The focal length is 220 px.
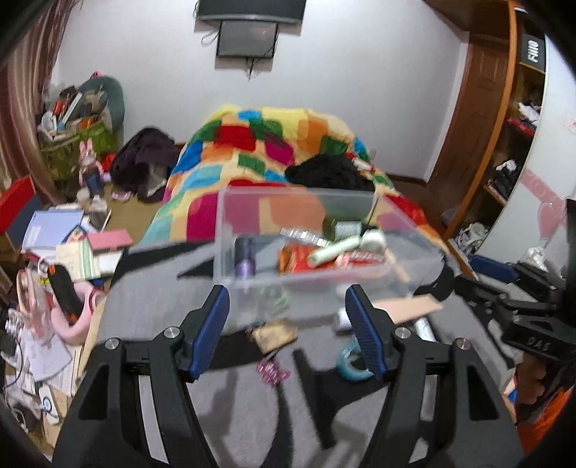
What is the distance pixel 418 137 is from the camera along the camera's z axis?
6.160 ft

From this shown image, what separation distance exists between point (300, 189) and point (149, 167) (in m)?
0.74

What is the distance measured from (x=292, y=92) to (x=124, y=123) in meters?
1.35

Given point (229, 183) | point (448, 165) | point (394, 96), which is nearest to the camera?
point (229, 183)

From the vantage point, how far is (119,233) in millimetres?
556

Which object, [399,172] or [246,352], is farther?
[399,172]

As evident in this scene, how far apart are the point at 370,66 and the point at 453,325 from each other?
1.91 meters

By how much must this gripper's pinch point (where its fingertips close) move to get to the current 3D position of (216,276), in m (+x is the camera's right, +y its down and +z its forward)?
(-0.054, -0.002, 0.029)

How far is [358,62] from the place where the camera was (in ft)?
4.33

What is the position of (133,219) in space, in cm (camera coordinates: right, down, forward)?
(-56.5, -4.7, 66.8)

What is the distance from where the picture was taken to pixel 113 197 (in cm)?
72.8

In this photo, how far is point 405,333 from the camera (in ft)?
0.22

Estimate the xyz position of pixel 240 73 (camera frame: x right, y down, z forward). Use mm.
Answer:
(-342, -1138, 1269)

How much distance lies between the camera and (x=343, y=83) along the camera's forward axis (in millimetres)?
1445

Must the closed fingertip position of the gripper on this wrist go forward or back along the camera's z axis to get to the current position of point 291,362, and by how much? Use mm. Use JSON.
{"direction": "forward", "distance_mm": 49}

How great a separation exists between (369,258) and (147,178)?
869 millimetres

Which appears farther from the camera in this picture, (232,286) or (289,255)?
(289,255)

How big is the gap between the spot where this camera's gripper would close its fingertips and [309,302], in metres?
0.08

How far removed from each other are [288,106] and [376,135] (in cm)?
87.7

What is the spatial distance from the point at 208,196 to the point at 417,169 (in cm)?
245.6

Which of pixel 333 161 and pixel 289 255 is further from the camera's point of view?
pixel 333 161

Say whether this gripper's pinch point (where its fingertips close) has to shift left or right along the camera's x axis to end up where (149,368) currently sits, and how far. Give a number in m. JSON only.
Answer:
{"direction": "left", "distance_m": 0.049}

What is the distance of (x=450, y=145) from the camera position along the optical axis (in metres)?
1.74

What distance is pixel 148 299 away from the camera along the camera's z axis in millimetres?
202

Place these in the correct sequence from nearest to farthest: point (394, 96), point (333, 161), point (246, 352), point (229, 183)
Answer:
point (246, 352) → point (229, 183) → point (333, 161) → point (394, 96)

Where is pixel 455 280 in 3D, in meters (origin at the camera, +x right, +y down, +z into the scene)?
(0.134, 0.038, 0.138)

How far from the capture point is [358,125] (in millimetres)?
1736
